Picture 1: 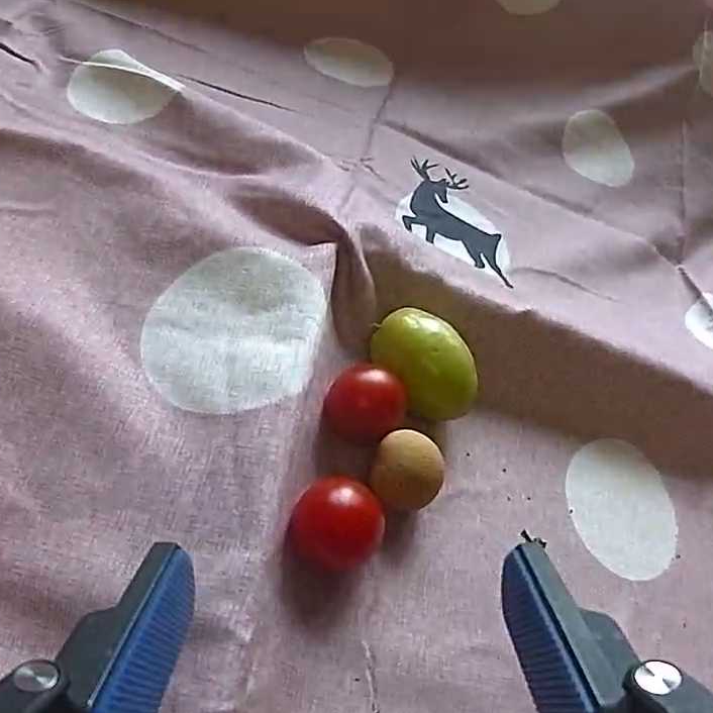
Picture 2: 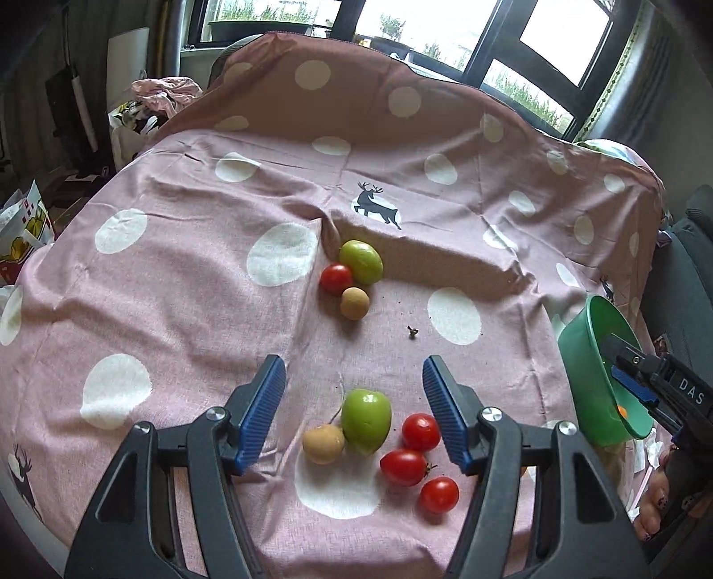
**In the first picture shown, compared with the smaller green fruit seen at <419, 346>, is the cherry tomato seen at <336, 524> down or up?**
Down.

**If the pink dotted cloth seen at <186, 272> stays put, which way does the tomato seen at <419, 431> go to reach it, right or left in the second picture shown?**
Left.

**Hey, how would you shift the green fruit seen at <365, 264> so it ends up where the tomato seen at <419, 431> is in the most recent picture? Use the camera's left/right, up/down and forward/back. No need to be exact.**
35 millimeters to the right, 119 millimeters down, 81 millimeters back.

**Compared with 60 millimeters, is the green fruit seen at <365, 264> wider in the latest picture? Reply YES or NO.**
NO.

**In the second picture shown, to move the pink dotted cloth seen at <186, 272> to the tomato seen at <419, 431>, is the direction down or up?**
Down.

